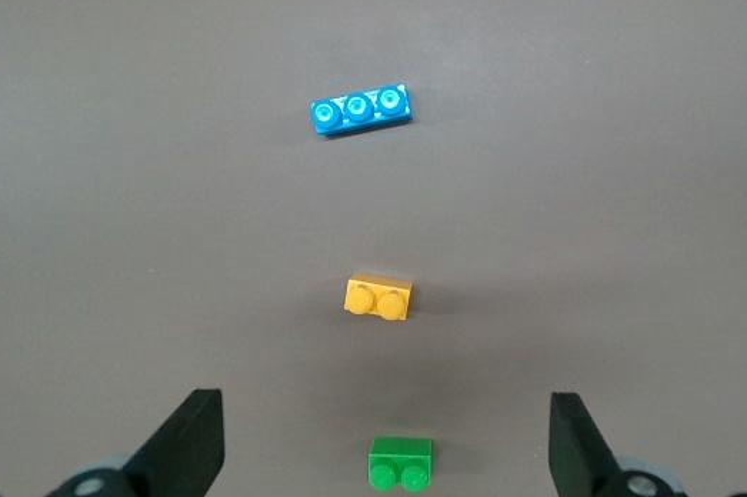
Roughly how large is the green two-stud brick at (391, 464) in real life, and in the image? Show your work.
Physical span ≈ 6.3 cm
Endpoints: (369, 464), (432, 464)
Span in the image = 432 - 369 = 63 px
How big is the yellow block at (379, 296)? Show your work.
Physical span ≈ 6.0 cm
Endpoints: (348, 291), (408, 302)
Span in the image = sqrt((408 - 348)^2 + (302 - 291)^2) = 61 px
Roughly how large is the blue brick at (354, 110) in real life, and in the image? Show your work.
Physical span ≈ 9.3 cm
Endpoints: (313, 119), (409, 100)
Span in the image = sqrt((409 - 313)^2 + (119 - 100)^2) = 98 px
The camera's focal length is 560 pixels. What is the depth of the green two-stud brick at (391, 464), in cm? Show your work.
Distance = focal length * physical span / span in the image = 560 * 6.3 / 63 = 56.0 cm
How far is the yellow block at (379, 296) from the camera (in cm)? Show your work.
Distance = focal length * physical span / span in the image = 560 * 6.0 / 61 = 55.1 cm
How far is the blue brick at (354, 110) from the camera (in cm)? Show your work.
Distance = focal length * physical span / span in the image = 560 * 9.3 / 98 = 53.1 cm
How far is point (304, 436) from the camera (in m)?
0.599
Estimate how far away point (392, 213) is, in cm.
58.2
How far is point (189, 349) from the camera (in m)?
0.597
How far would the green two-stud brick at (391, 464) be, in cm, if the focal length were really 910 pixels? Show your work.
Distance = focal length * physical span / span in the image = 910 * 6.3 / 63 = 91.0 cm
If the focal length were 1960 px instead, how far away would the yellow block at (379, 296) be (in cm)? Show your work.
Distance = focal length * physical span / span in the image = 1960 * 6.0 / 61 = 192.8 cm
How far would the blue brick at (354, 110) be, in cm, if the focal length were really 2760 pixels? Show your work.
Distance = focal length * physical span / span in the image = 2760 * 9.3 / 98 = 261.9 cm
